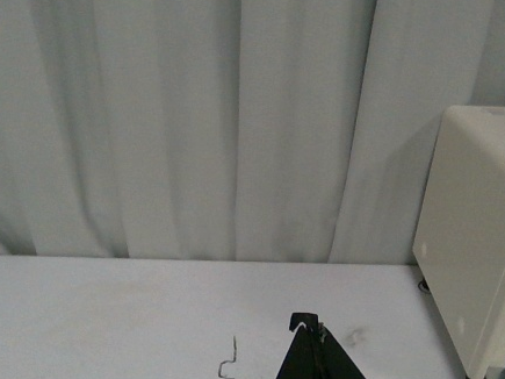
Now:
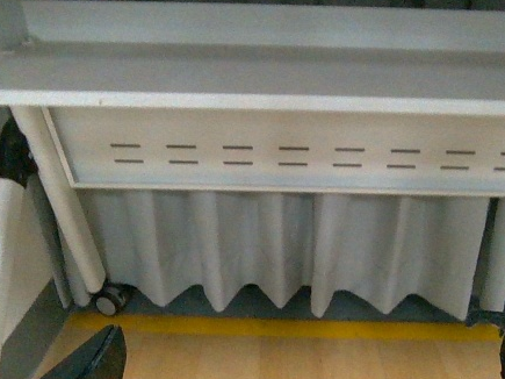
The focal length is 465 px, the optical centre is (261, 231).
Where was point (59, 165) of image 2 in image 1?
hidden
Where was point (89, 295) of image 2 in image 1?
hidden
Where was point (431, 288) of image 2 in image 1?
hidden
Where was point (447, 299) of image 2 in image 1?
hidden
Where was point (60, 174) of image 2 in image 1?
hidden
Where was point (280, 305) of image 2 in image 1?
hidden
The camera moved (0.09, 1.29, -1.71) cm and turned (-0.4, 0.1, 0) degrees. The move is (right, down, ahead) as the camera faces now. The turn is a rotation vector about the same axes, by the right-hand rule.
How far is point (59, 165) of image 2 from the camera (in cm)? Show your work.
In image 1: hidden, so can't triangulate
Depth ≈ 73.4 cm
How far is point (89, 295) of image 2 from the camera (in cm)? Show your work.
In image 1: hidden, so can't triangulate
Depth ≈ 93.8 cm
